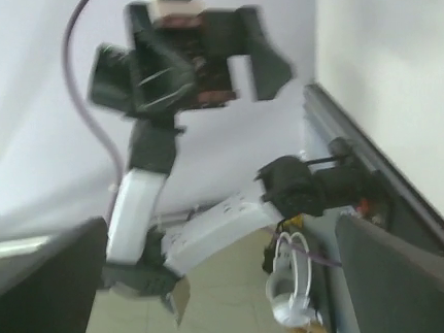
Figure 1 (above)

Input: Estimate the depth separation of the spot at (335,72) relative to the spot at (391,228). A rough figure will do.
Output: 146 millimetres
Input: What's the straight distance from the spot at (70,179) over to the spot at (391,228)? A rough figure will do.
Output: 665 millimetres
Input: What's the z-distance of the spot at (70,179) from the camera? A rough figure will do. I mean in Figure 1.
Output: 890 millimetres
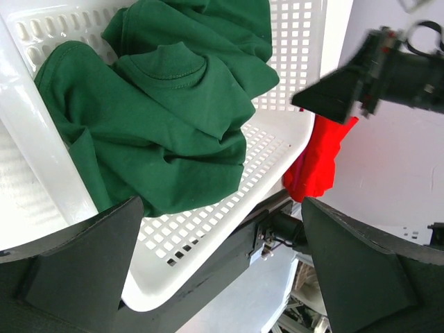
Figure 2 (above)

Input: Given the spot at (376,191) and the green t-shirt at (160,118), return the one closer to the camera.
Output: The green t-shirt at (160,118)
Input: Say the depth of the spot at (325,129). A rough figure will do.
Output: 616 millimetres
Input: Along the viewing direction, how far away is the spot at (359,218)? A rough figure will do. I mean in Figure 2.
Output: 861 millimetres
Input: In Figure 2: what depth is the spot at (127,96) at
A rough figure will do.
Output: 215 millimetres
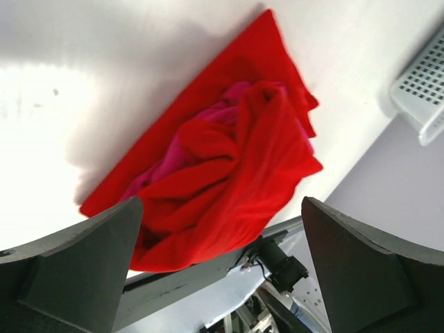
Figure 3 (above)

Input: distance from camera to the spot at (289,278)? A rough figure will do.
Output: 648 millimetres
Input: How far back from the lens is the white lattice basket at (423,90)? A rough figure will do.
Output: 490 millimetres
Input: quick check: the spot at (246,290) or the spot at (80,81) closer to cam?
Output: The spot at (80,81)
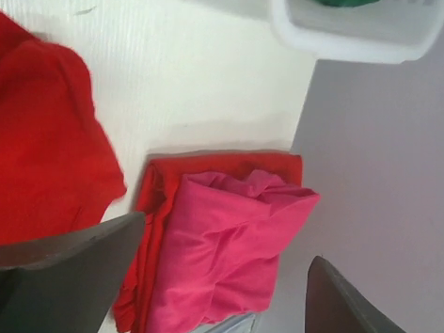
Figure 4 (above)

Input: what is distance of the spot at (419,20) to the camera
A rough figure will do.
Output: 378 millimetres
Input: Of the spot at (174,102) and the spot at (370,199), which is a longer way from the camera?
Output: The spot at (370,199)
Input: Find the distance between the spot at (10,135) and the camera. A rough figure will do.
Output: 219 millimetres
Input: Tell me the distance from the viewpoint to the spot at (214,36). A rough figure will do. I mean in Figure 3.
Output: 218 millimetres
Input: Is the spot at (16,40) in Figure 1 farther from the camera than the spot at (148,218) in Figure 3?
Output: Yes
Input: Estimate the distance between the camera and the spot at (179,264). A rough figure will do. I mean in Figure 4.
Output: 347 millimetres
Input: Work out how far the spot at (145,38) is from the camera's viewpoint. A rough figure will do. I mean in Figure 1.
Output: 360 millimetres
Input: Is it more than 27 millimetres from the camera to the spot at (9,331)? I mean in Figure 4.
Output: Yes
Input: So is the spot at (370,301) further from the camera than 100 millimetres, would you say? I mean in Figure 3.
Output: No
